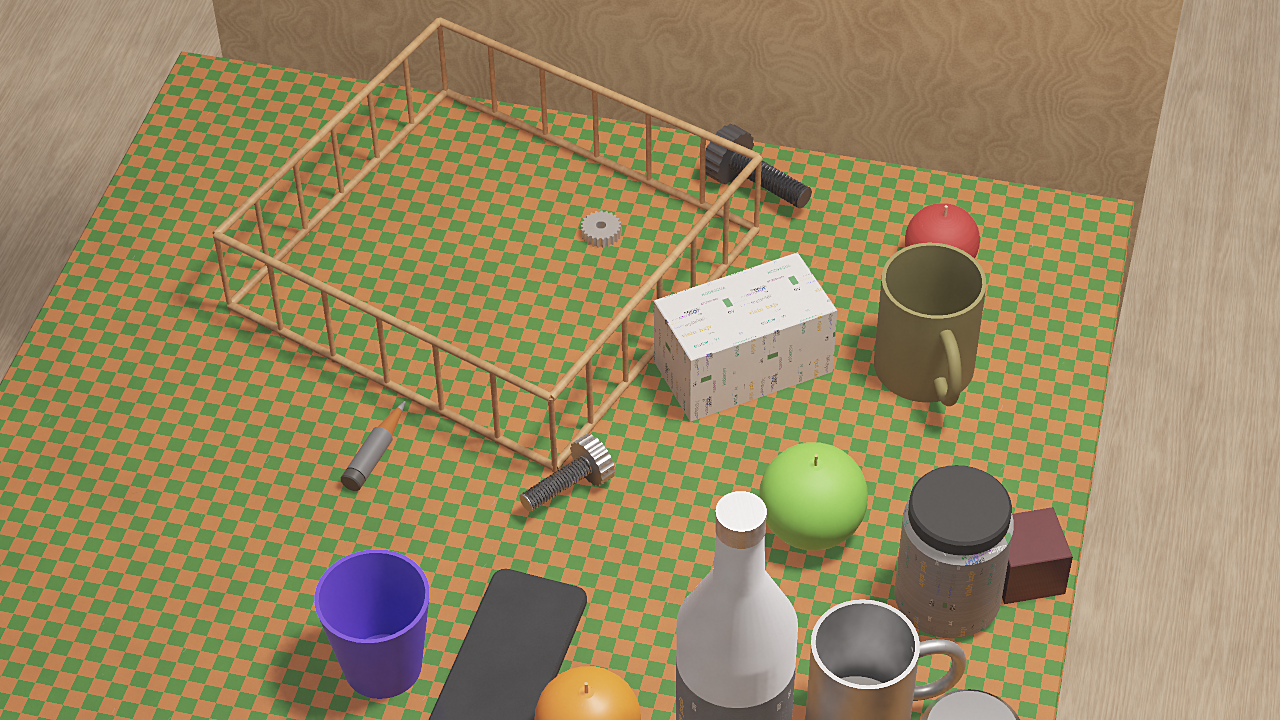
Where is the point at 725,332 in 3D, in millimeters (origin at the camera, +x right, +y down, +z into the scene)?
(64, -21, 1851)

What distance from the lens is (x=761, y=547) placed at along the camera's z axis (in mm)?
1463

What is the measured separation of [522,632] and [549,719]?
0.12 metres

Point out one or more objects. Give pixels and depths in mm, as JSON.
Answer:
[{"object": "gear", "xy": [601, 229], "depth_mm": 2011}, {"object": "block", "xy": [1037, 557], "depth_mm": 1742}]

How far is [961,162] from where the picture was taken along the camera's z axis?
219.0cm

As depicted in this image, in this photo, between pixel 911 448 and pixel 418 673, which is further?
pixel 911 448

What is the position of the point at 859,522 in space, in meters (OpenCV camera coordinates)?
(0.159, 0.118, 1.779)

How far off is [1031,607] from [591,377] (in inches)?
14.37

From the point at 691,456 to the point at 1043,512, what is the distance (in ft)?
0.89

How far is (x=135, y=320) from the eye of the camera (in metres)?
1.96

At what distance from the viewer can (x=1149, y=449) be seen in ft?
9.64

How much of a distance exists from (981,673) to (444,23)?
0.73m

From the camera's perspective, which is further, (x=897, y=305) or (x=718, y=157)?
(x=718, y=157)

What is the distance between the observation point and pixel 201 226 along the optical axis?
2.03 m

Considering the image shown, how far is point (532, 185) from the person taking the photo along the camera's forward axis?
206.0cm

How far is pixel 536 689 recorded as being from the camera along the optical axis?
5.632 ft

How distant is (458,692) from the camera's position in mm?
1716

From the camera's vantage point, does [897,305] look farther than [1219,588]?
No
